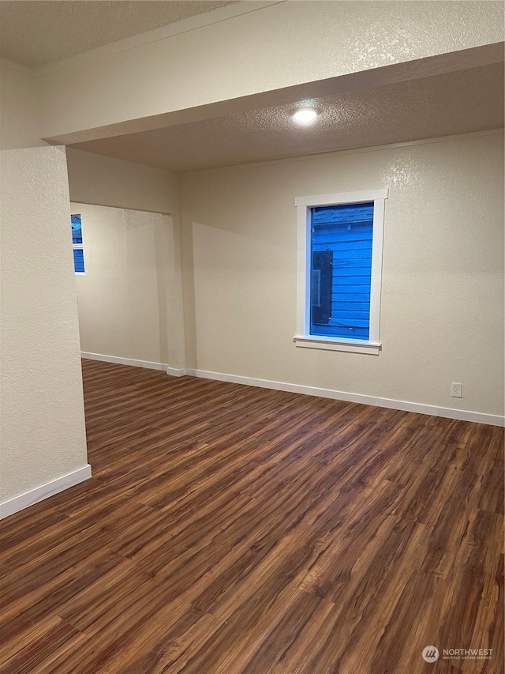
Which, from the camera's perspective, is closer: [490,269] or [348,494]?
[348,494]

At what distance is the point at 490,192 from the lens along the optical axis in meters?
3.73

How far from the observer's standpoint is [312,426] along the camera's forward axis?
3982mm

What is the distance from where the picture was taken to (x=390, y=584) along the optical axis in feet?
6.63

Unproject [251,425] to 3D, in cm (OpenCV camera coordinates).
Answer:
(-1, 80, 402)

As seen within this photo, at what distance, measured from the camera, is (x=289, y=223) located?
4754 mm

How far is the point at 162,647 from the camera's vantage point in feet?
5.56

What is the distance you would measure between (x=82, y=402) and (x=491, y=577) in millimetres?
2520

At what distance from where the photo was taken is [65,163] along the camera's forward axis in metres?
2.77

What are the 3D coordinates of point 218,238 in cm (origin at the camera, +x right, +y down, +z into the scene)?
(-40, -117, 527)

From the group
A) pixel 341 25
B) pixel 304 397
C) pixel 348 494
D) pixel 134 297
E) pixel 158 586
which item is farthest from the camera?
pixel 134 297

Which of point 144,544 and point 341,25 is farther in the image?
point 144,544

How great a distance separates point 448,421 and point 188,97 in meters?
3.42

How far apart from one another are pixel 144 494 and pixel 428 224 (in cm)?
326

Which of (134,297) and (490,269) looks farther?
(134,297)

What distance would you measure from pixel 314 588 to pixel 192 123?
311 centimetres

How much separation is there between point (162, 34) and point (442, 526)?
2.90m

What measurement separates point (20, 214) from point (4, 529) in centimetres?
176

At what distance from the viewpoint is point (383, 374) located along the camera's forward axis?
443 centimetres

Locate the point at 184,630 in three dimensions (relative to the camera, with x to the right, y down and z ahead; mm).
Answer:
(-272, 1166, 1775)

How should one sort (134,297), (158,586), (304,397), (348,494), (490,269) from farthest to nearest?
(134,297), (304,397), (490,269), (348,494), (158,586)

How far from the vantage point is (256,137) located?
381cm

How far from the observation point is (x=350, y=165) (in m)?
4.32
